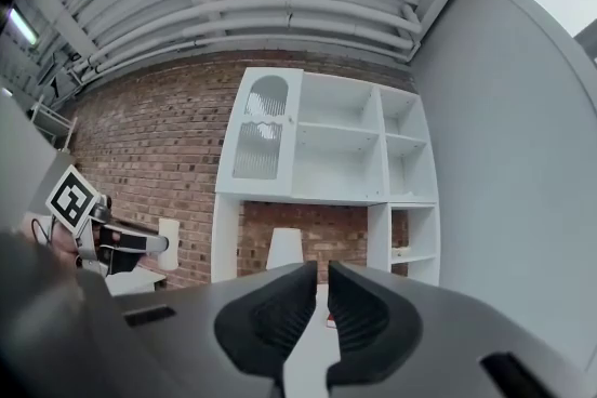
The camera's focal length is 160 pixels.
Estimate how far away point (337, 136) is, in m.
0.796
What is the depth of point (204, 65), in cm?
106.4
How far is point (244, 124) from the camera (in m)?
0.642
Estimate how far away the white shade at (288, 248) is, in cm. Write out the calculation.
True size ≈ 12.5 cm
Endpoints: (270, 248), (301, 248)
Size in pixels = 301 − 270 = 31 px
Depth = focal length × true size ÷ size in pixels = 160 × 12.5 ÷ 31 = 64.5 cm
